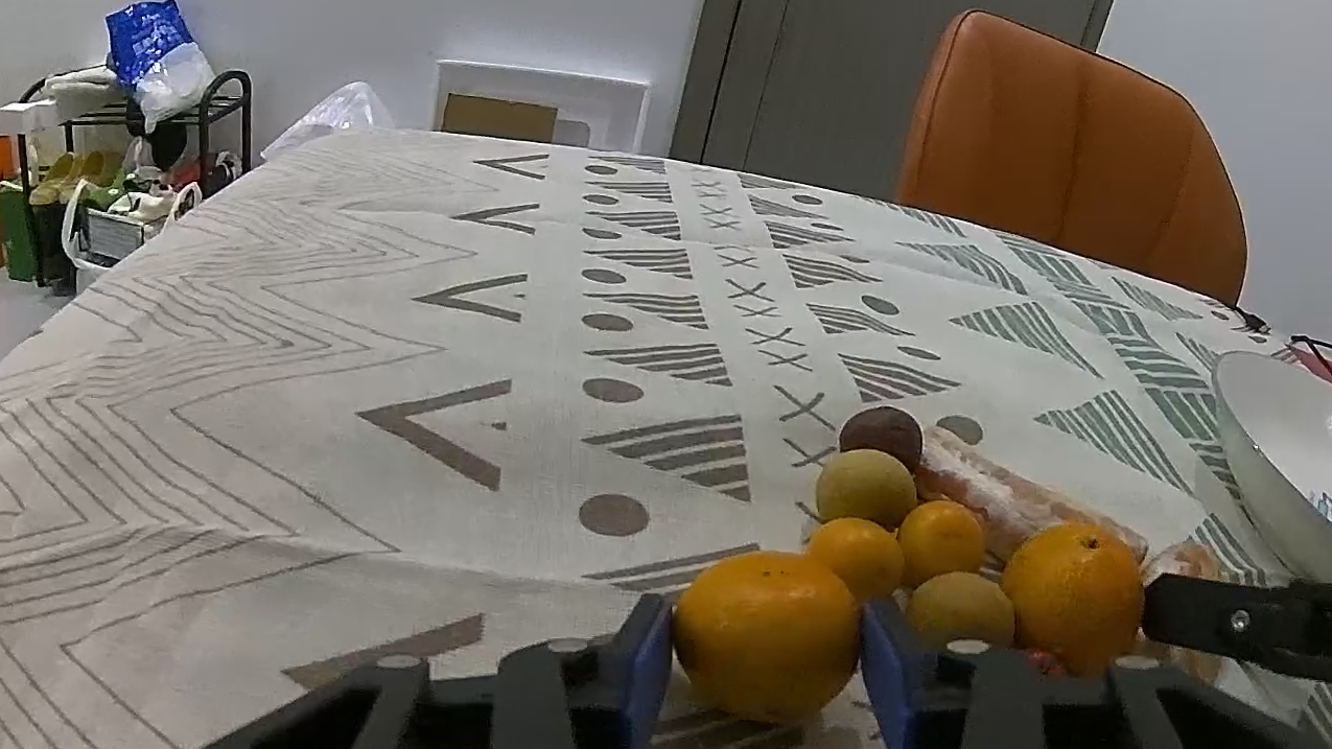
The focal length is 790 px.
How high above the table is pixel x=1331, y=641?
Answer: Its height is 2.4 inches.
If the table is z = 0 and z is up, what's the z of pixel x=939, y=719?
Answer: It's 2.3 inches up.
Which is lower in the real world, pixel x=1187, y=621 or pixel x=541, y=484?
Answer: Pixel x=541, y=484 is lower.
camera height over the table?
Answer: The camera is at 5.5 inches.
